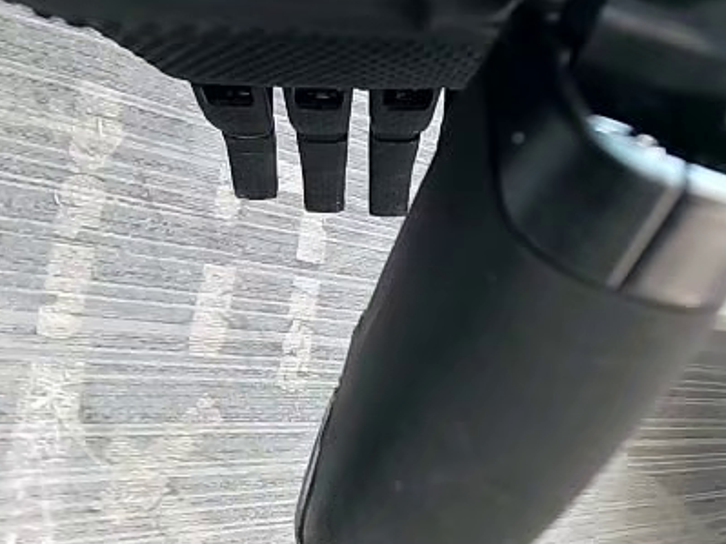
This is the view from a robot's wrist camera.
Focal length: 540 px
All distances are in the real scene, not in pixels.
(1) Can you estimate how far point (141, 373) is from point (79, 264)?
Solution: That's roughly 135 millimetres.
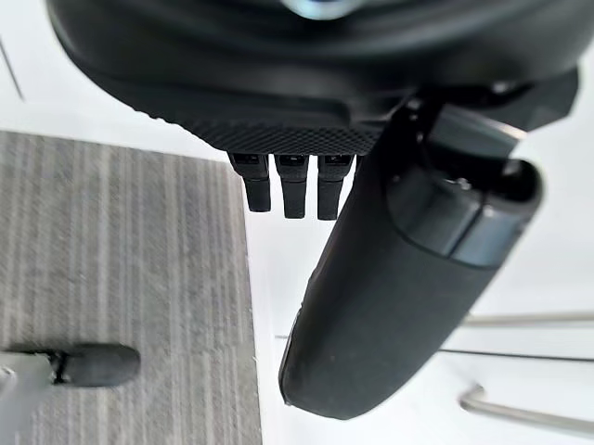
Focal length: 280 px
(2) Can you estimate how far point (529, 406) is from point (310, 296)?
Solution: That's roughly 228 millimetres.
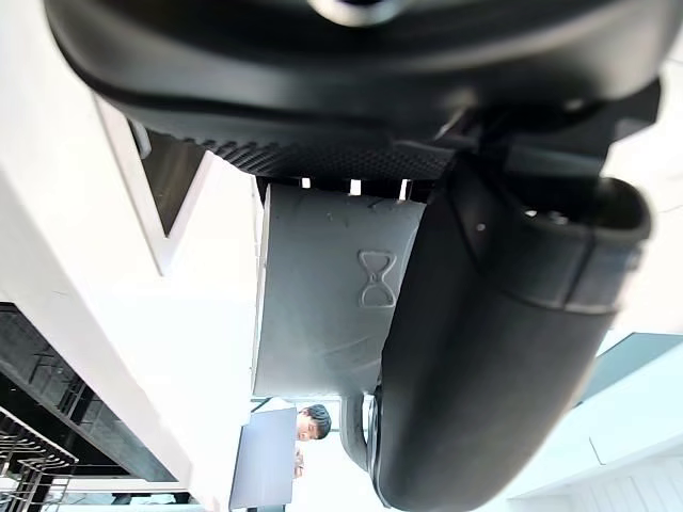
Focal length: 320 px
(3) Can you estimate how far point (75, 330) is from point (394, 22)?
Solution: That's roughly 256 millimetres.
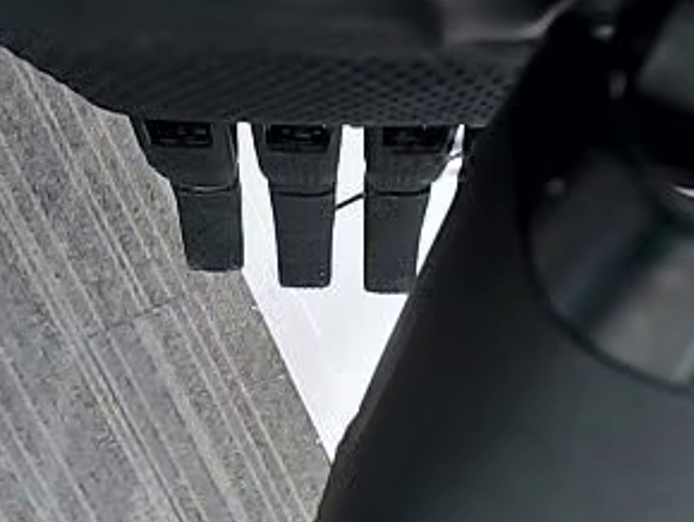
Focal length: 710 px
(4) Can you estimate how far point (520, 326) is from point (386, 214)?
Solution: That's roughly 101 millimetres.
